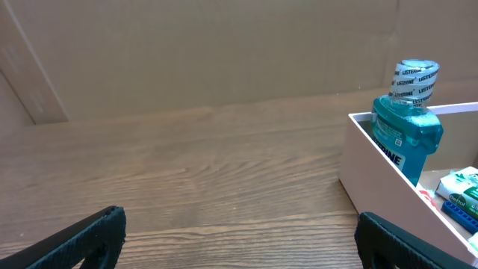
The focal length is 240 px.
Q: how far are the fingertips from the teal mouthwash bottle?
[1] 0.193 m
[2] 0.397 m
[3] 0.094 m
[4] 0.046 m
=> [1] 0.193 m
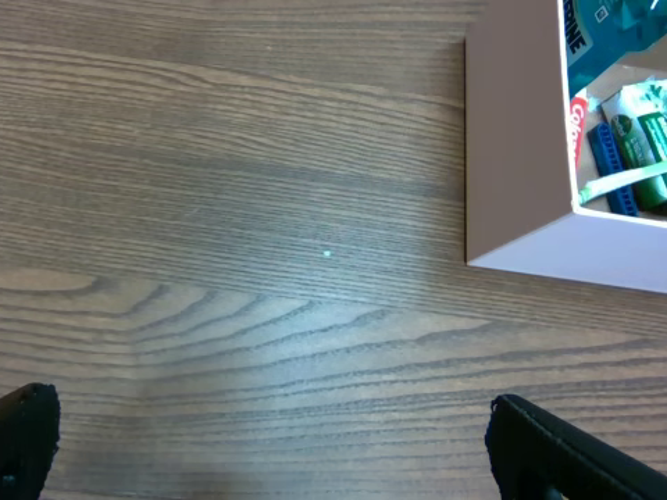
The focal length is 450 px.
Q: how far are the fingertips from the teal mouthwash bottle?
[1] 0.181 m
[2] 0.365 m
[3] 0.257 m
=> [3] 0.257 m
